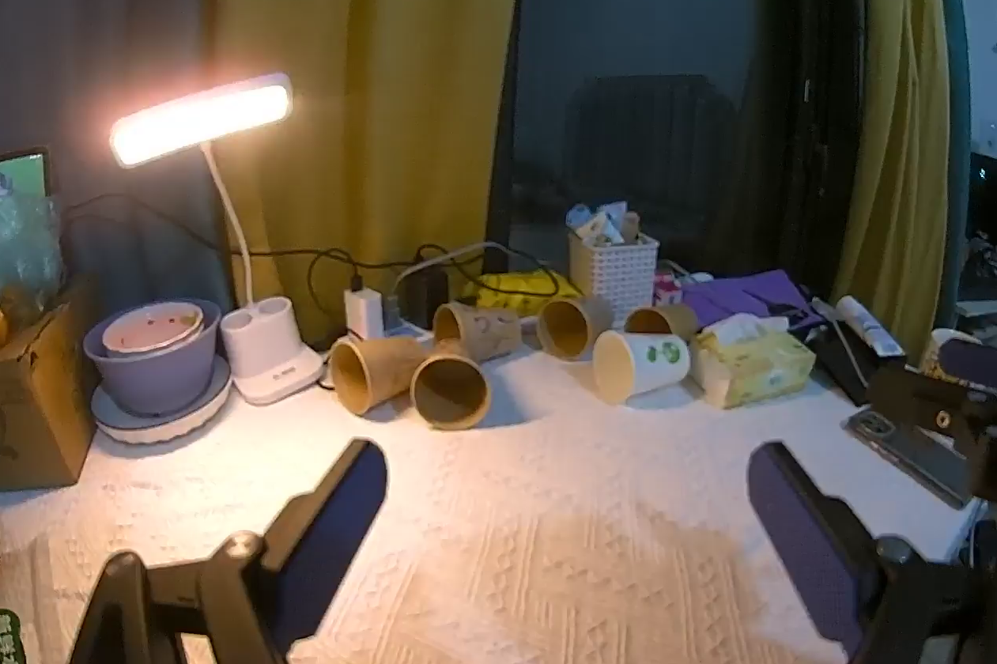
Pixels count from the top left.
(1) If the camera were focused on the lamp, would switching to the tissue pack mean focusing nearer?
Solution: no
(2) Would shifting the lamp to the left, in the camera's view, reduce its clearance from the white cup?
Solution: no
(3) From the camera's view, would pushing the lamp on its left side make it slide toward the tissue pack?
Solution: yes
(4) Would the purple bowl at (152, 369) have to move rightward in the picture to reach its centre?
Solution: yes
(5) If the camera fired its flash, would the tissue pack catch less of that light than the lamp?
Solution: yes
